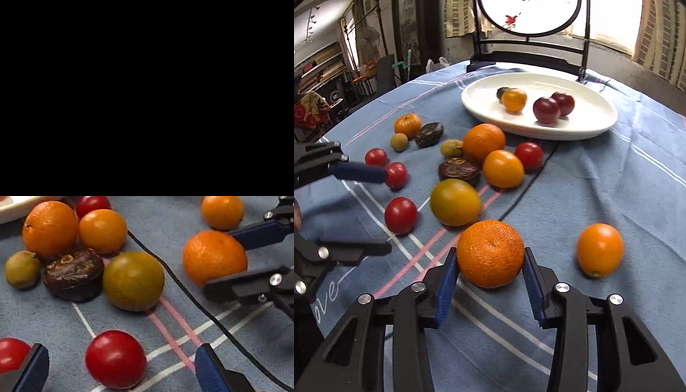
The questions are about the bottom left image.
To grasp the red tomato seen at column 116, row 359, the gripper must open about 31 millimetres.
